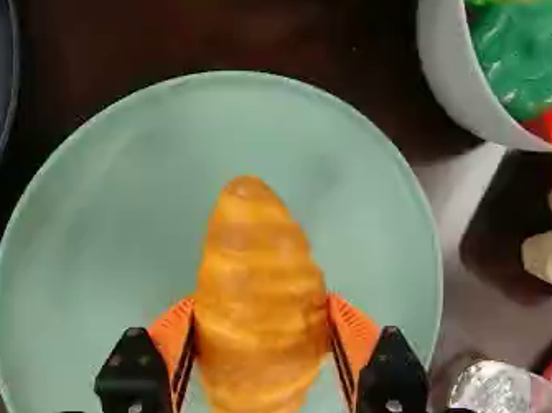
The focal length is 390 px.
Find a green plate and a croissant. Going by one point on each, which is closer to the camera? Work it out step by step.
Green plate: pixel (99, 250), depth ≈ 20.1 cm
Croissant: pixel (259, 283), depth ≈ 16.2 cm
Comparison: 16.2 < 20.1
Closer: croissant
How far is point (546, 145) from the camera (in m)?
0.216
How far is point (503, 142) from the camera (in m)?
0.236
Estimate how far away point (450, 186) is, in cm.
28.0
